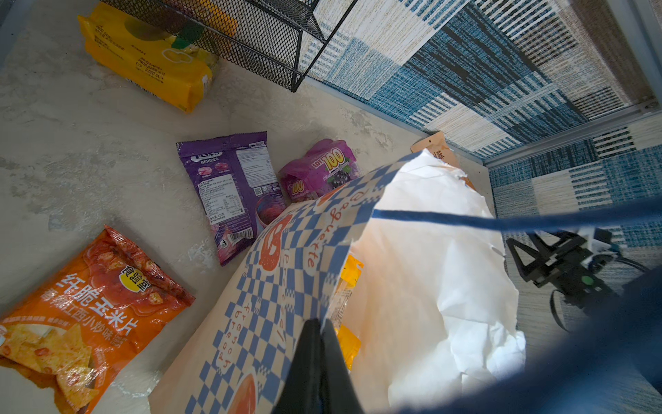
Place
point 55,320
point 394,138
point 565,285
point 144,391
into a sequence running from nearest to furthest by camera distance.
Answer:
point 55,320 → point 144,391 → point 565,285 → point 394,138

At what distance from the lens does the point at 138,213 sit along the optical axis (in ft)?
1.00

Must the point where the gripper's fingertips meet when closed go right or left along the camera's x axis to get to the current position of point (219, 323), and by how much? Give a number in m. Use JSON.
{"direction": "left", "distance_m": 0.089}

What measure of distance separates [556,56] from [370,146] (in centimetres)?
40.1

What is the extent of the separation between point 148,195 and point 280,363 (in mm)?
306

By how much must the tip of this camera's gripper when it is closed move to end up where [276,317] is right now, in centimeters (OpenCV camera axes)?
(-2.3, 1.2, 3.8)

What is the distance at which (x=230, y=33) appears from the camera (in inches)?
14.77

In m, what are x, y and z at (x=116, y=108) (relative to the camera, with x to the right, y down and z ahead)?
(-0.279, -0.119, 0.320)

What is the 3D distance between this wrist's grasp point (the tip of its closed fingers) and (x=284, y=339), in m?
0.03

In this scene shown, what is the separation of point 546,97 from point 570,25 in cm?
20.0

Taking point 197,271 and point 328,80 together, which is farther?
point 328,80

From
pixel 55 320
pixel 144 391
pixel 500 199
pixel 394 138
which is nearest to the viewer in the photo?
pixel 55 320

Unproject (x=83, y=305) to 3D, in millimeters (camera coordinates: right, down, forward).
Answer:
(-242, 102, 238)

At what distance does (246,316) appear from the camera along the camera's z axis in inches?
6.84

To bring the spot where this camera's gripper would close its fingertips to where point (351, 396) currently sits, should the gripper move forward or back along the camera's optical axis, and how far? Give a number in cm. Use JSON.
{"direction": "back", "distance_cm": 3.5}

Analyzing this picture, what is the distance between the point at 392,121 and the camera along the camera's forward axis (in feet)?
2.04

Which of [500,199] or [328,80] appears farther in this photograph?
[500,199]

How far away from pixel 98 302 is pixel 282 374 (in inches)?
10.25

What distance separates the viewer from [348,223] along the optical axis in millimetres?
108

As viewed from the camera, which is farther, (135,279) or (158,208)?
(158,208)

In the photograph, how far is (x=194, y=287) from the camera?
12.47 inches

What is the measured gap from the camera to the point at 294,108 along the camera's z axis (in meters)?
0.47

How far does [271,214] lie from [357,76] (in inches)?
14.59

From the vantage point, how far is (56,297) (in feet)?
0.75

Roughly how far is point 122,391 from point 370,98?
2.160ft

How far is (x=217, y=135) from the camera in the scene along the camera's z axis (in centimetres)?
37.9

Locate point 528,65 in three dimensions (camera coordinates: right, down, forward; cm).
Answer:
(45.0, -26.7, 49.1)
